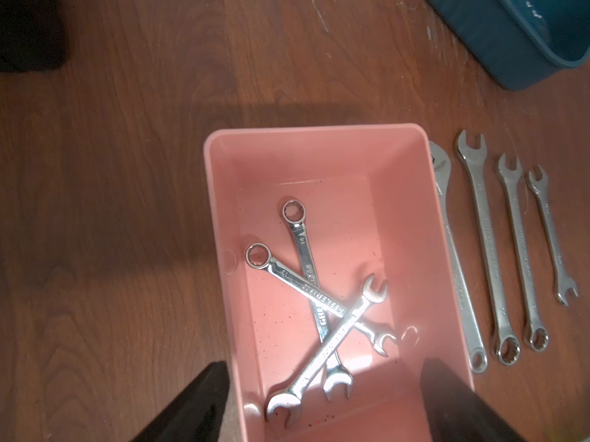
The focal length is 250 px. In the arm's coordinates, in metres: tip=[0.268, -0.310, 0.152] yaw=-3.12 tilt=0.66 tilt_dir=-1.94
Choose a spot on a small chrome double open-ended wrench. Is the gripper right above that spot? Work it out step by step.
Small chrome double open-ended wrench: at (566, 286)
Where the gripper would land: (286, 304)
Gap right in the image ≈ 0.366 m
Gap up in the image ≈ 0.004 m
Image right, in the arm's axes = (cos(yaw), sin(yaw)) = (cos(-3.12), sin(-3.12)) = (-1.000, -0.022)
Image up, in the arm's axes = (-sin(yaw), cos(yaw)) = (0.022, -1.000)
Move = gap right × image right + gap up × image up = 0.366 × (-1.000, -0.022) + 0.004 × (0.022, -1.000) = (-0.366, -0.012) m
New position = tip + move = (0.268, -0.310) + (-0.366, -0.012) = (-0.098, -0.322) m
Distance to move = √((-0.366)² + (-0.012)²) = 0.366 m
Lined up (within 0.02 m)? 0.366 ≥ 0.02, so no
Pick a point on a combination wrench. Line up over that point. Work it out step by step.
Combination wrench: at (535, 330)
Where the gripper would land: (286, 304)
Gap right in the image ≈ 0.297 m
Gap up in the image ≈ -0.042 m
Image right, in the arm's axes = (cos(yaw), sin(yaw)) = (cos(-3.12), sin(-3.12)) = (-1.000, -0.022)
Image up, in the arm's axes = (-sin(yaw), cos(yaw)) = (0.022, -1.000)
Move = gap right × image right + gap up × image up = 0.297 × (-1.000, -0.022) + (-0.042) × (0.022, -1.000) = (-0.298, 0.035) m
New position = tip + move = (0.268, -0.310) + (-0.298, 0.035) = (-0.030, -0.275) m
Distance to move = √((-0.298)² + 0.035²) = 0.300 m
Lined up before the move (within 0.02 m)? 0.300 ≥ 0.02, so no
